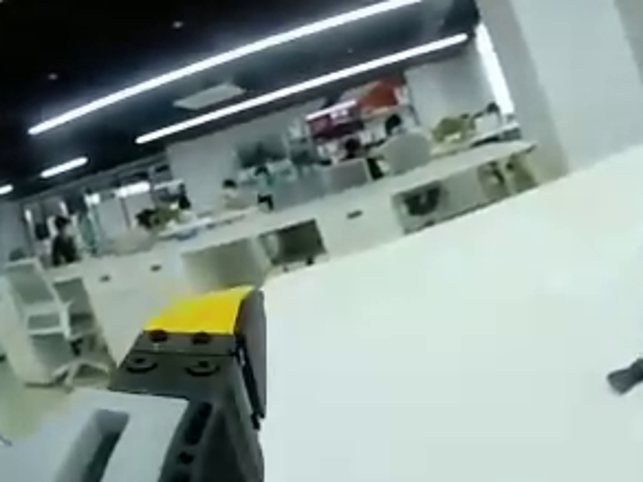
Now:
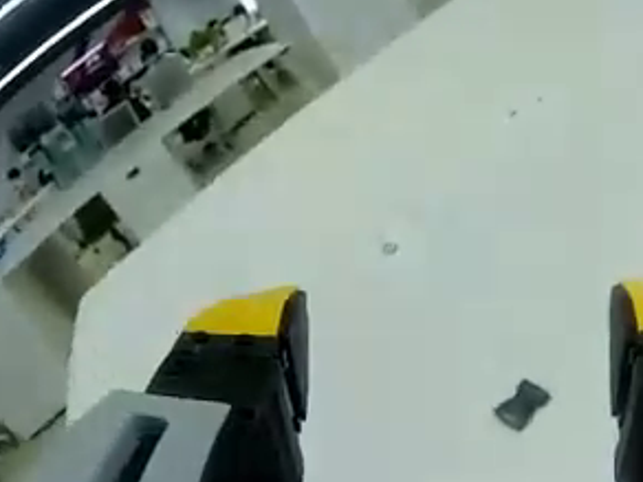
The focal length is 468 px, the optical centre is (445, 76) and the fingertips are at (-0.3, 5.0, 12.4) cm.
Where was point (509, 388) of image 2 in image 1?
[626, 363]
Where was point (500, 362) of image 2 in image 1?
[627, 348]
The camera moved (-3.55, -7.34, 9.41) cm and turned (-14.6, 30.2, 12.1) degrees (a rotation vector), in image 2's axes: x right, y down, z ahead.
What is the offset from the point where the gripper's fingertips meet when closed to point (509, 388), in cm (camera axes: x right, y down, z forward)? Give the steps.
Match in image 1: (626, 363)
Lens distortion: significant, but it mostly cancels in the depth
Without the rotation = (626, 363) rotated by (14.6, -30.2, -12.1) degrees = (401, 191)
Shift in y = 191 − 388 = -197 px
Pixels from centre = 191 − 76 = 115 px
Depth = (focal length × move down − pixels from centre × move ahead) / shift = (468 × (-7.34) − 115 × 9.41) / (-197) = (-3435.12 − 1082.15) / (-197) = -4517.27 / (-197) = 22.9 cm
Right of the camera ≈ 3.8 cm
Down from the camera ≈ 18.4 cm
Offset = (right, down, depth) − fingertips = (3.8, 18.4, 22.9) − (-0.3, 5.0, 12.4) = (4.1, 13.4, 10.5) cm
If I closed now, would that point be between the fingertips? no
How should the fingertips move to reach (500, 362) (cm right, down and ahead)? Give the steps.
Match in image 1: (627, 348)
Lens distortion: significant, but it mostly cancels in the depth
Without the rotation = (627, 348) rotated by (14.6, -30.2, -12.1) degrees = (400, 180)
Shift in y = 180 − 362 = -182 px
Pixels from centre = 180 − 76 = 104 px
Depth = (focal length × move down − pixels from centre × move ahead) / shift = (468 × (-7.34) − 104 × 9.41) / (-182) = (-3435.12 − 978.64) / (-182) = -4413.76 / (-182) = 24.3 cm
Right of the camera ≈ 3.4 cm
Down from the camera ≈ 17.2 cm
Offset = (right, down, depth) − fingertips = (3.4, 17.2, 24.3) − (-0.3, 5.0, 12.4) = (3.7, 12.2, 11.9) cm
If I closed now, would that point be between the fingertips? no
